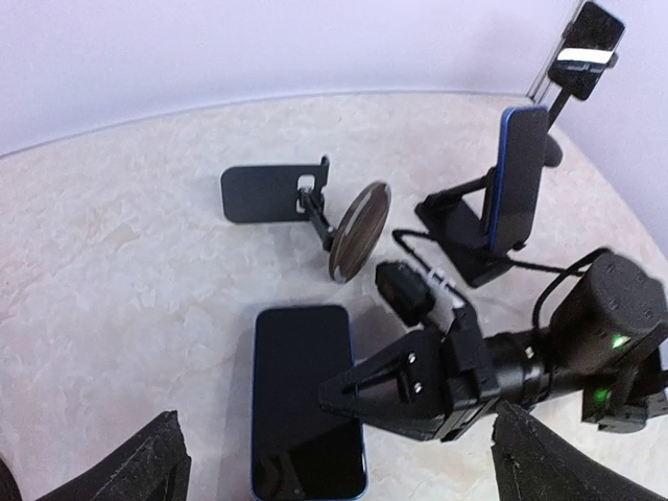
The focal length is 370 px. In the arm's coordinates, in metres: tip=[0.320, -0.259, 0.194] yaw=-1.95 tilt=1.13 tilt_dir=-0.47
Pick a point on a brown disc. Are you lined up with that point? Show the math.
Brown disc: pixel (360, 229)
Where the gripper would land if it went straight down: (295, 470)
Error right in the image ≈ 0.041 m
Error up in the image ≈ 0.175 m
Image right, in the arm's axes = (cos(yaw), sin(yaw)) = (cos(-1.95), sin(-1.95)) = (-0.370, -0.929)
Image up, in the arm's axes = (-sin(yaw), cos(yaw)) = (0.929, -0.370)
Move = error right × image right + error up × image up = 0.041 × (-0.370, -0.929) + 0.175 × (0.929, -0.370) = (0.147, -0.103) m
New position = tip + move = (0.320, -0.259) + (0.147, -0.103) = (0.467, -0.362) m
Distance to move = √(0.147² + (-0.103)²) = 0.179 m
Lined up (within 0.02 m)? 0.179 ≥ 0.02, so no
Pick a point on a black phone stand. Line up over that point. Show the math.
Black phone stand: pixel (449, 218)
Where the gripper would land if it went straight down: (295, 470)
Error right in the image ≈ 0.161 m
Error up in the image ≈ 0.255 m
Image right, in the arm's axes = (cos(yaw), sin(yaw)) = (cos(-1.95), sin(-1.95)) = (-0.370, -0.929)
Image up, in the arm's axes = (-sin(yaw), cos(yaw)) = (0.929, -0.370)
Move = error right × image right + error up × image up = 0.161 × (-0.370, -0.929) + 0.255 × (0.929, -0.370) = (0.177, -0.244) m
New position = tip + move = (0.320, -0.259) + (0.177, -0.244) = (0.497, -0.503) m
Distance to move = √(0.177² + (-0.244)²) = 0.301 m
Already lined up (within 0.02 m)? 0.301 ≥ 0.02, so no
